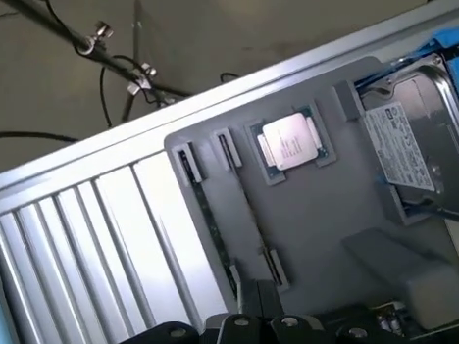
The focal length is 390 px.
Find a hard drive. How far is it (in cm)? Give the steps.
Position in the image: (416, 123)
Edge pixels: (396, 73), (453, 218)
Size in the image = √((453 − 396)² + (218 − 73)²) = 156 px
Physical size ≈ 9.7 cm
Depth = focal length × physical size ÷ size in the image = 390 × 9.7 ÷ 156 = 24.2 cm
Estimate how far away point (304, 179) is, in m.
0.343
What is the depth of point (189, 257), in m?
0.352
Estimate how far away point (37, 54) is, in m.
1.252
